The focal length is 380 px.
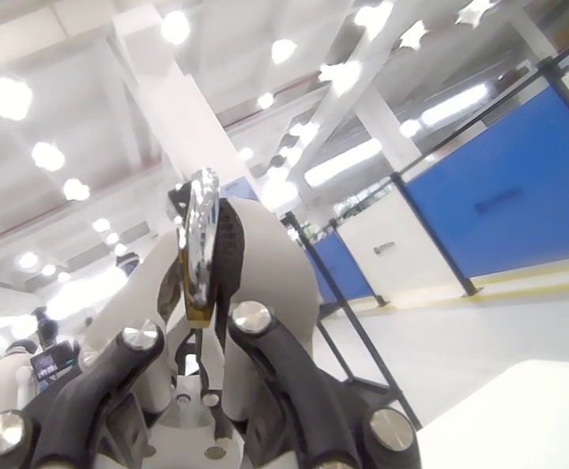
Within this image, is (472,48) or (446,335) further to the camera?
(472,48)

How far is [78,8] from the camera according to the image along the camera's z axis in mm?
3724

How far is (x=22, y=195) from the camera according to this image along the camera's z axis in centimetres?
559.3

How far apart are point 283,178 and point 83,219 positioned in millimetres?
4257

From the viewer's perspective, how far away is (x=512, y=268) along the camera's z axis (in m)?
2.841

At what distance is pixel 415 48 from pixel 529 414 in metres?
8.037

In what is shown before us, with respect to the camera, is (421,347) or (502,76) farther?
(502,76)

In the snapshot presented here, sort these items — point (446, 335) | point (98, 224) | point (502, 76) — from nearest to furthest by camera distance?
point (446, 335) → point (98, 224) → point (502, 76)

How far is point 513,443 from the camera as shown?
0.500 m

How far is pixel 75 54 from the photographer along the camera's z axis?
4137 mm

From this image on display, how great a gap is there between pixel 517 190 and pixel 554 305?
27.49 inches

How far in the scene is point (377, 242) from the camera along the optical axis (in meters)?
3.831

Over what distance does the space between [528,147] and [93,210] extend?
675.9cm

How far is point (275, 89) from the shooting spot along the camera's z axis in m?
7.078

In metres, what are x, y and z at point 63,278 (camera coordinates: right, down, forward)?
(-4.690, 0.934, 7.457)

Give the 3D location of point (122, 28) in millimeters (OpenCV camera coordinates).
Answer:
(-1710, -2237, 3788)

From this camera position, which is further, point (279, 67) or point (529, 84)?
point (279, 67)

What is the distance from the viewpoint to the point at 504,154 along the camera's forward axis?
2.468 metres

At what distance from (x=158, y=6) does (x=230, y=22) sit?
131.6 centimetres

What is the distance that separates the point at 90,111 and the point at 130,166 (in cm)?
172.4

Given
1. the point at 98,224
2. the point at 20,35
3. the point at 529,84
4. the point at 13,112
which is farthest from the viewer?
the point at 98,224

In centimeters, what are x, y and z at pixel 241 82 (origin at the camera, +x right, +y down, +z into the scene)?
(-70.3, -257.6, 634.7)

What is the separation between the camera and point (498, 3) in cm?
762.5
